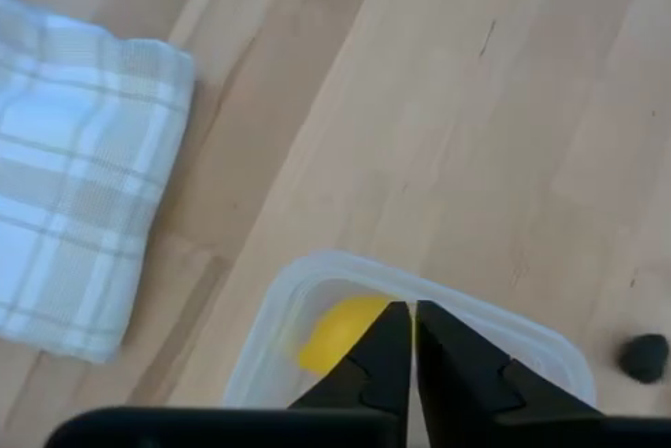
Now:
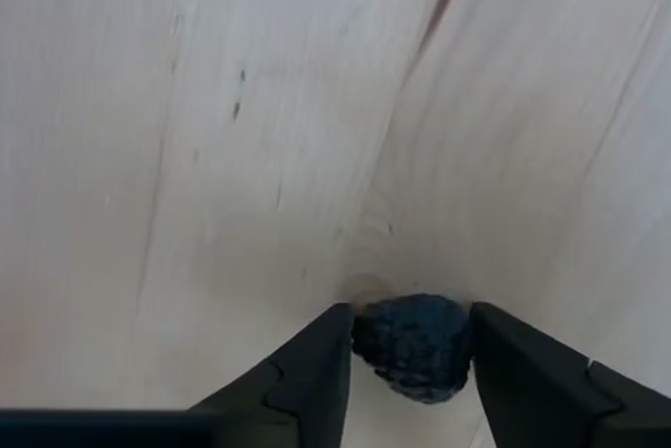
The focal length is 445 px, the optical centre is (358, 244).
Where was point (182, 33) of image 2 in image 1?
[619, 262]
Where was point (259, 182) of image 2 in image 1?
[641, 323]
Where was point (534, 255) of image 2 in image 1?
out of view
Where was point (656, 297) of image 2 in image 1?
out of view
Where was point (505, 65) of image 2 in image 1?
out of view
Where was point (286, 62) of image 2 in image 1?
[657, 278]
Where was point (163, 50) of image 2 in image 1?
[610, 267]
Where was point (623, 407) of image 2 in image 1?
on the gripper
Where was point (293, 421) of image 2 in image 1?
on the gripper
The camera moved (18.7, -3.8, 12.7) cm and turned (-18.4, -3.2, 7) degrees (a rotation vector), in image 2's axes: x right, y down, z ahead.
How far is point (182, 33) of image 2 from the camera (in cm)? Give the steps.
In image 1: (619, 262)
Lens distortion: small
With the camera's turn undone = (619, 262) rotated by (18.4, 3.2, -7) degrees = (660, 76)
Shift in x = 660 − 182 = 478 px
Pixels from centre = 660 − 358 = 302 px
Depth = (focal length × move right − pixels from centre × move ahead) / shift = (445 × 18.7 − 302 × 12.7) / 478 = (8321.5 − 3835.4) / 478 = 4486.1 / 478 = 9.4 cm
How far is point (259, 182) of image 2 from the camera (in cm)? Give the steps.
In image 1: (641, 323)
Lens distortion: small
With the camera's turn undone = (641, 323) rotated by (18.4, 3.2, -7) degrees = (679, 141)
Shift in x = 679 − 259 = 420 px
Pixels from centre = 679 − 358 = 321 px
Depth = (focal length × move right − pixels from centre × move ahead) / shift = (445 × 18.7 − 321 × 12.7) / 420 = (8321.5 − 4076.7) / 420 = 4244.8 / 420 = 10.1 cm
